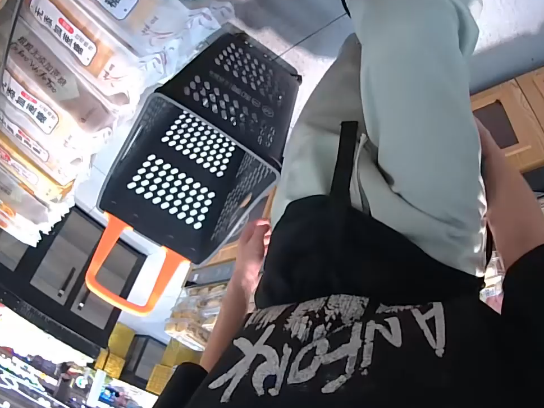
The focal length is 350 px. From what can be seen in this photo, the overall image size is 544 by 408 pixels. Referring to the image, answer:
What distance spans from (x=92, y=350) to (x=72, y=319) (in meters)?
0.253

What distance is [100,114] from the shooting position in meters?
0.504

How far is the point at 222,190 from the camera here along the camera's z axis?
1189 millimetres

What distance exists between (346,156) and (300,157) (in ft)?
0.264

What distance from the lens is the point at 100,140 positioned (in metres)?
0.503

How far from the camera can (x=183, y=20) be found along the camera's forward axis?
1.254 feet

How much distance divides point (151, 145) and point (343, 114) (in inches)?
30.32

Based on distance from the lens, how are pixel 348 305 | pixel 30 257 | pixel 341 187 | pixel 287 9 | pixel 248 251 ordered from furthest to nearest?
1. pixel 30 257
2. pixel 287 9
3. pixel 248 251
4. pixel 341 187
5. pixel 348 305

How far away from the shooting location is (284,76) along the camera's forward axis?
42.02 inches

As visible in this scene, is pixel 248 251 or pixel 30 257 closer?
pixel 248 251

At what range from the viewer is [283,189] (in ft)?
1.702

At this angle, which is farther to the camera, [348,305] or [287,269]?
[287,269]

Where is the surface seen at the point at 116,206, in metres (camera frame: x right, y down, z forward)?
(-0.469, 0.004, 0.970)

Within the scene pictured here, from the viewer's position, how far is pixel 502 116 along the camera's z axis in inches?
30.62

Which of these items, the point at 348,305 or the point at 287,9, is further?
the point at 287,9

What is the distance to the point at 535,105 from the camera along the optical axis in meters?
0.694

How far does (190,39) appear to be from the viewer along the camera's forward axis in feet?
1.341

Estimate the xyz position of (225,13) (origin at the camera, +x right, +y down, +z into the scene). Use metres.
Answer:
(-0.068, -0.286, 0.457)

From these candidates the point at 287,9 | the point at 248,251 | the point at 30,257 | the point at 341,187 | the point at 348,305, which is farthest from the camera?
the point at 30,257

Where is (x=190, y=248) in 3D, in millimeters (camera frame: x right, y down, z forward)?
(-253, 137, 1053)

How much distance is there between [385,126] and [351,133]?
0.309 ft

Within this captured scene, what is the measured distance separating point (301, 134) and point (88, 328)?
2.164 m

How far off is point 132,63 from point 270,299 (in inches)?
14.80
